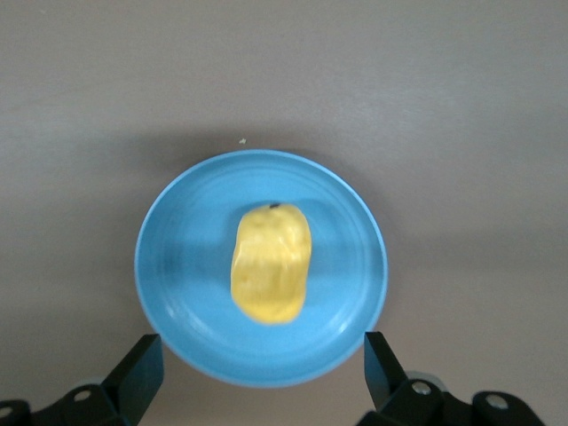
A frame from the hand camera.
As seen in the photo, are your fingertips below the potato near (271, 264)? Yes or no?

Yes.

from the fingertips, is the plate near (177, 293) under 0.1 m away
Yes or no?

no

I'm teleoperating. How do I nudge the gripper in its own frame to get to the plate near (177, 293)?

Shift 0.079 m to the left, 0.021 m down and 0.124 m forward.

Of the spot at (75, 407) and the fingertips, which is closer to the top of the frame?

The fingertips are nearer the top of the frame than the spot at (75, 407).

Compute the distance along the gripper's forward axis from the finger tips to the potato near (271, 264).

Roughly 0.075 m ahead of the tips.

